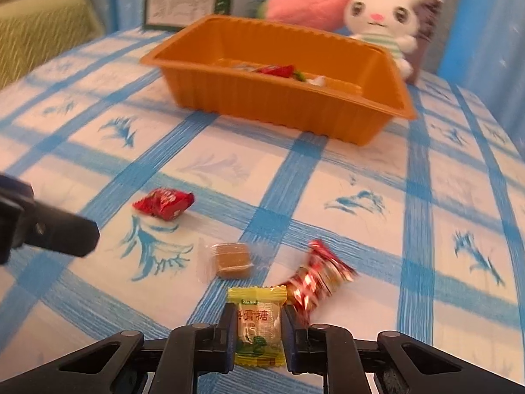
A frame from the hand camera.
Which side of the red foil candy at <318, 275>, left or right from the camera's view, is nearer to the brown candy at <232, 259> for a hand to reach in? Left
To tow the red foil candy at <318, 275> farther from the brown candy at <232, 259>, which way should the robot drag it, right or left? Right
